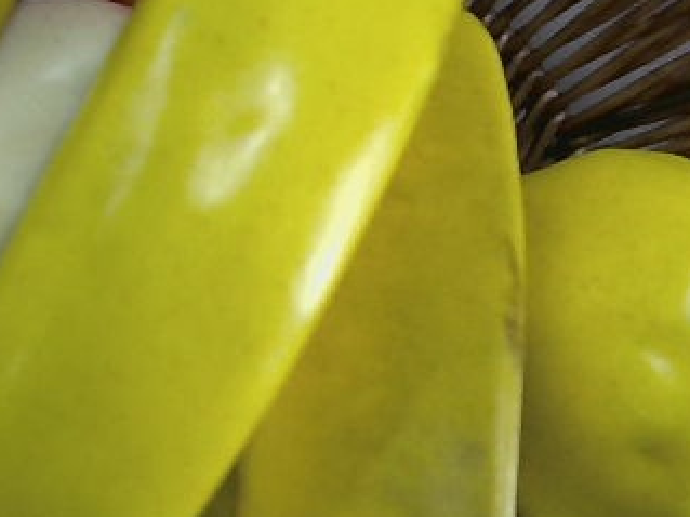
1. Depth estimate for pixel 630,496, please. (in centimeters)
The depth is 17 centimetres.
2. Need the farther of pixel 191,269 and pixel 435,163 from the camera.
Probably pixel 435,163.
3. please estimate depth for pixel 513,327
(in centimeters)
Somewhere near 14 centimetres.
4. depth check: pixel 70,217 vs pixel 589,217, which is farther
I think pixel 589,217.
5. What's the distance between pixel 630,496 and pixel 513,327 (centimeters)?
Estimated: 5 centimetres.
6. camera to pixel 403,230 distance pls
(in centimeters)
Somewhere near 14 centimetres.
